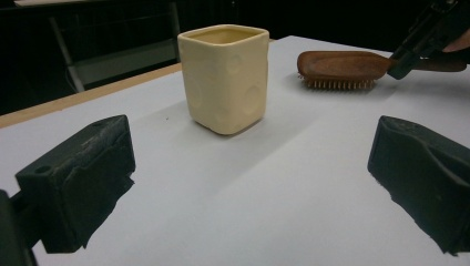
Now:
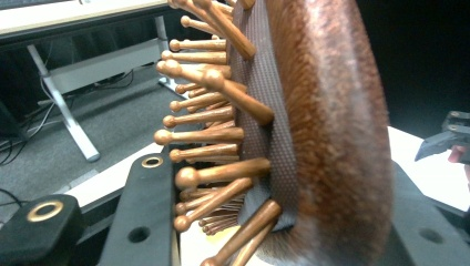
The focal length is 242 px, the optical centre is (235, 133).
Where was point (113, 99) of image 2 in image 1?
hidden
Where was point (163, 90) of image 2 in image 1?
hidden
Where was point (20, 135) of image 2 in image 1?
hidden
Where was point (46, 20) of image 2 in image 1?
out of view
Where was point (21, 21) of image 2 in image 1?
out of view
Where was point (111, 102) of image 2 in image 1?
hidden
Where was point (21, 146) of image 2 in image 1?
hidden
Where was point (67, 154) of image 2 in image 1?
hidden
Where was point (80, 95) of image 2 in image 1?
hidden
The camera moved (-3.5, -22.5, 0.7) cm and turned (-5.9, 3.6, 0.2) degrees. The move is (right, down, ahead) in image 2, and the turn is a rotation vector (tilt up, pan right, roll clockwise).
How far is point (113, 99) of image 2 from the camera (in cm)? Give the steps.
In image 1: hidden, so can't triangulate
Estimated depth ≈ 179.4 cm
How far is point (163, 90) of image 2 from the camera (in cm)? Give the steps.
In image 1: hidden, so can't triangulate
Estimated depth ≈ 189.9 cm
